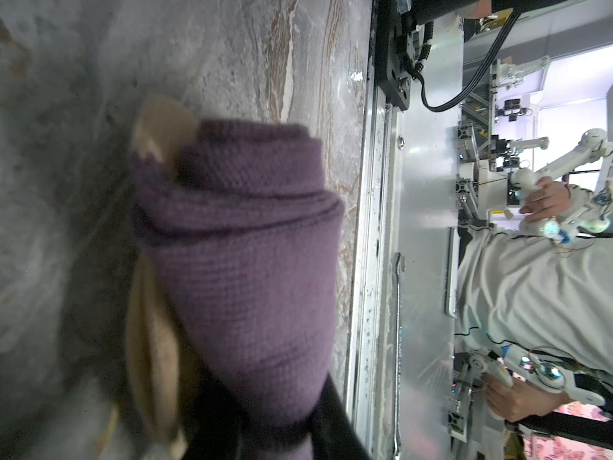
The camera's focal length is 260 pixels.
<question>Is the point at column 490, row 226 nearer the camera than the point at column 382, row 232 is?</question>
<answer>no</answer>
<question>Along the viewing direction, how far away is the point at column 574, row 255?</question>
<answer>~34.4 in</answer>
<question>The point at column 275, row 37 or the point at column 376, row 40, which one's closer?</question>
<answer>the point at column 275, row 37</answer>
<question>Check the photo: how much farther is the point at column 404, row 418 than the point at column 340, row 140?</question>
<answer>~5.3 in</answer>
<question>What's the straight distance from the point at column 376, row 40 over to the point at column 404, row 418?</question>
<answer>~14.1 in</answer>
